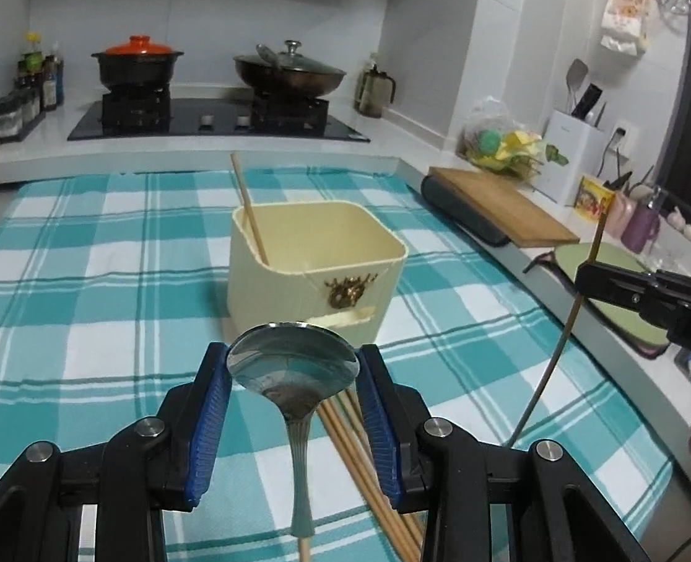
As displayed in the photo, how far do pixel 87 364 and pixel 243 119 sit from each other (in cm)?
69.7

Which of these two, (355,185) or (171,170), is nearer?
(171,170)

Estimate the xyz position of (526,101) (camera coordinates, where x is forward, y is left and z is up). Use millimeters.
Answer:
(973, -567, 520)

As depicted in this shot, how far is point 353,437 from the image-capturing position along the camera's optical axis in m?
0.336

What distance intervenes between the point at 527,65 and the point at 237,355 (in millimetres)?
1217

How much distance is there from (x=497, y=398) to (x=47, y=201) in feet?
2.520

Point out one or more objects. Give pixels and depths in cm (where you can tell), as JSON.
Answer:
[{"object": "steel spoon", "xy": [295, 367], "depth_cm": 10.5}, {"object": "cream square utensil holder", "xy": [316, 263]}, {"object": "teal checked tablecloth", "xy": [77, 294], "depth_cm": 38.2}]

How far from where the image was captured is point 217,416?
0.317 feet

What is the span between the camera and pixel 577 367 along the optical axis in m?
0.488

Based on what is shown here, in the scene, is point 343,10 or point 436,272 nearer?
point 436,272

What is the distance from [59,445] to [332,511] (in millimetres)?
239

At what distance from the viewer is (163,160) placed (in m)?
0.673

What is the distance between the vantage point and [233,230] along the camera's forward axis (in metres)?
0.370

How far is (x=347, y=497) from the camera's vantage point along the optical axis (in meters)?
0.287

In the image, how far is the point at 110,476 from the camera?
0.057 meters

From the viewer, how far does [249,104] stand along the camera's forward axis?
3.559ft

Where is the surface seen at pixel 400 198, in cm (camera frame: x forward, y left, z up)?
(85.0, -12.8, 18.4)

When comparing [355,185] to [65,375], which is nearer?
[65,375]
